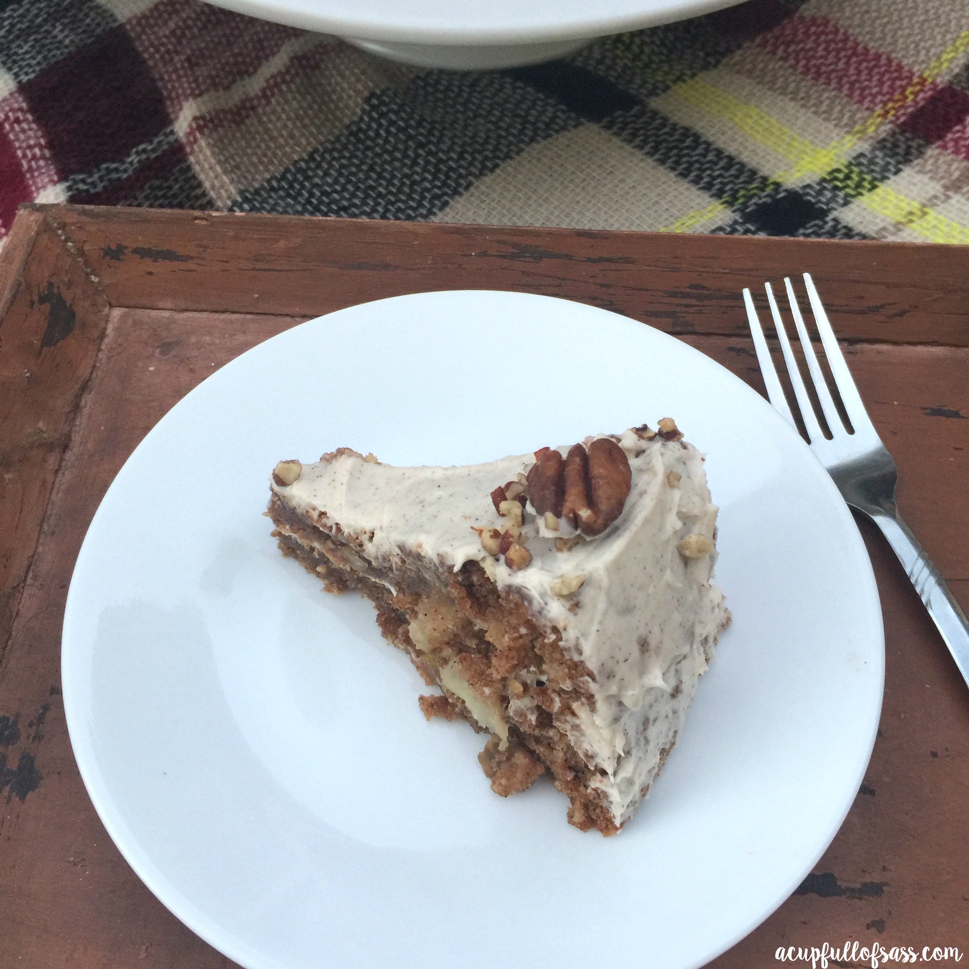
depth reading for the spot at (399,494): 0.350 meters
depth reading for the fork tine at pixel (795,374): 0.395 meters
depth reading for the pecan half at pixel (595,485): 0.310 meters
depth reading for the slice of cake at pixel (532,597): 0.308 meters
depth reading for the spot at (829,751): 0.314 meters
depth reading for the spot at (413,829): 0.320 meters
